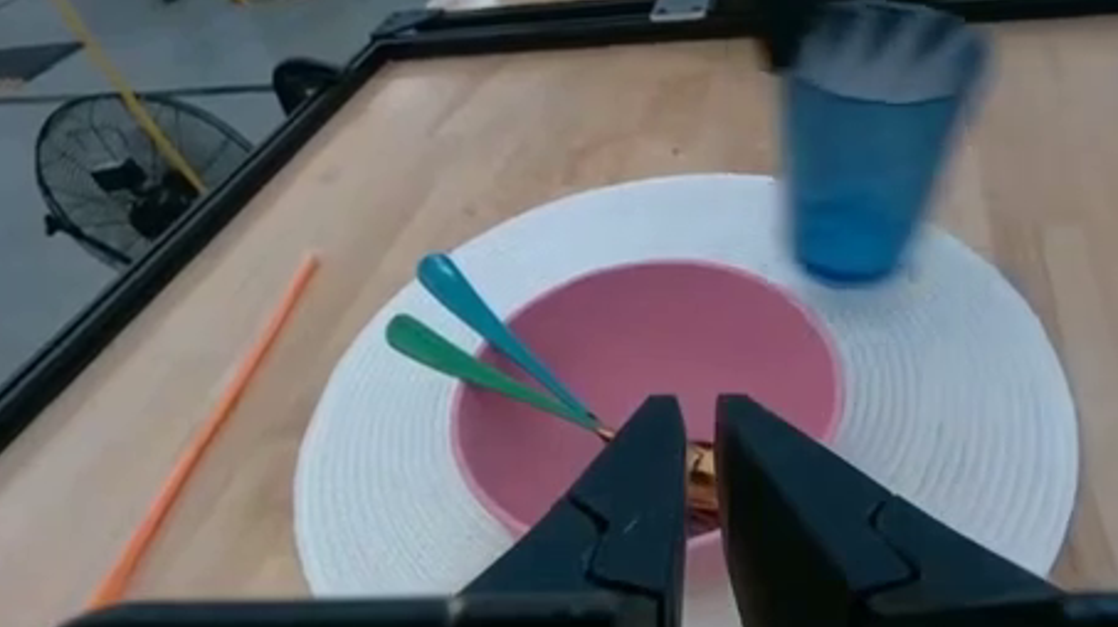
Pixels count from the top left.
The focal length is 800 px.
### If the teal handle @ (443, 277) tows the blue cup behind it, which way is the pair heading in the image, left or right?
left

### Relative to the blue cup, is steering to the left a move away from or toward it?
away from

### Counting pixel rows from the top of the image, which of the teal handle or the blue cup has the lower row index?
the blue cup

